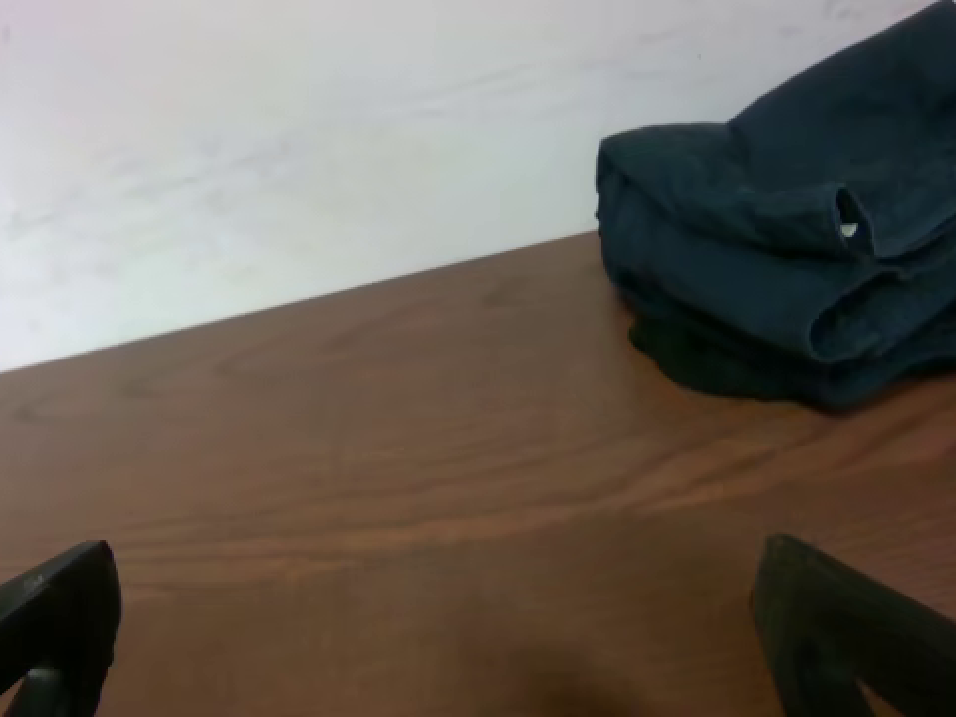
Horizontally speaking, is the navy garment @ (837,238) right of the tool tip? yes
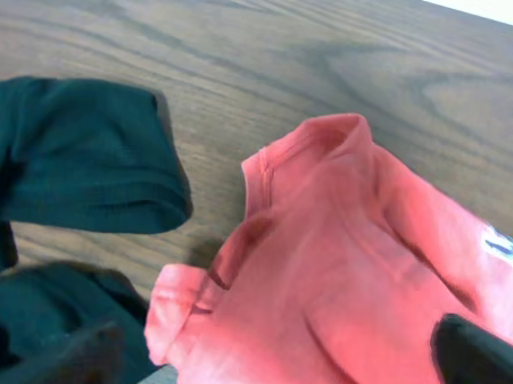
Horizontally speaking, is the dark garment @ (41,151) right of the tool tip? no
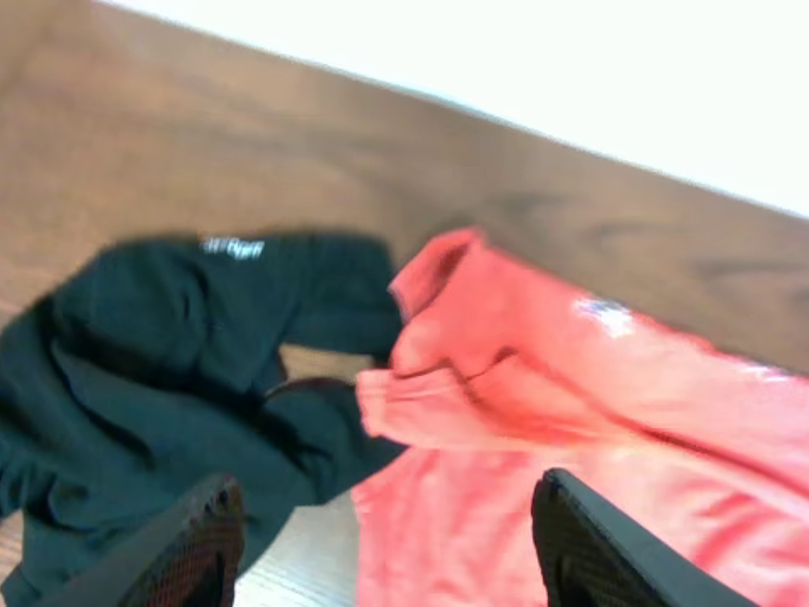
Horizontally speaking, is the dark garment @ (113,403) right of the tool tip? no
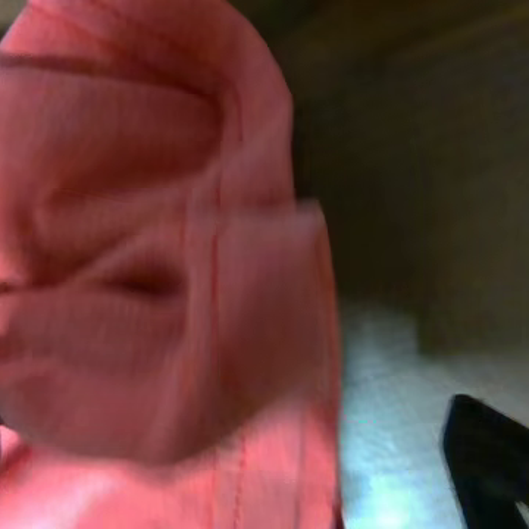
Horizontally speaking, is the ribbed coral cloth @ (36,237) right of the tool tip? no
